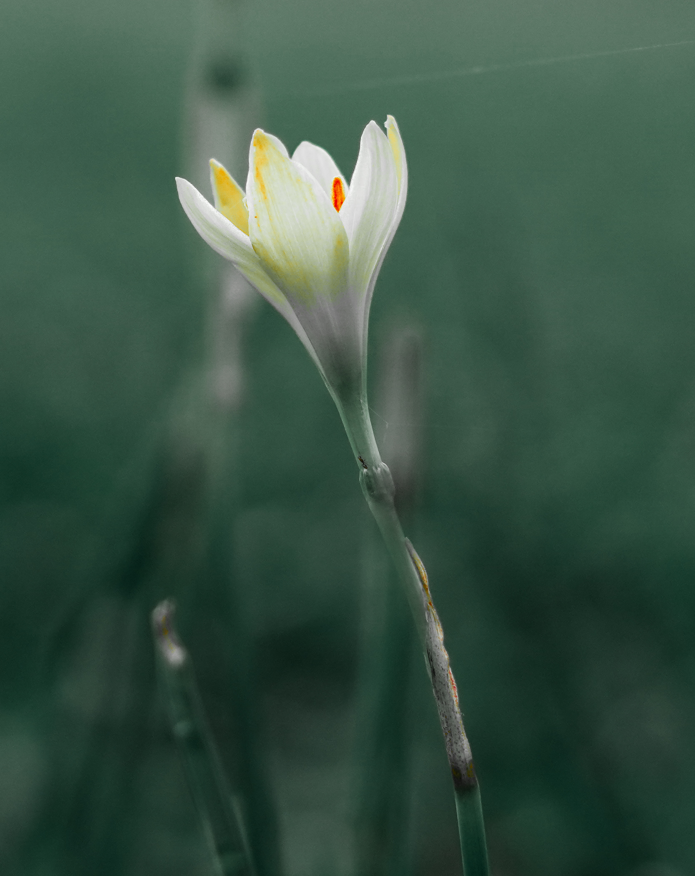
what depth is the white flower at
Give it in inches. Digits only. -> 5.3
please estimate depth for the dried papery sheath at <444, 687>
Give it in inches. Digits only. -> 5.2
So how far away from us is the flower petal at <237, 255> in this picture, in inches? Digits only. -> 5.6
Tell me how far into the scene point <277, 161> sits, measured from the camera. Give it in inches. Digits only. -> 5.2
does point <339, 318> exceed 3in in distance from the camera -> Yep
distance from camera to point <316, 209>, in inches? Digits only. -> 5.3
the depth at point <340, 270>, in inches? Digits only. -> 5.5
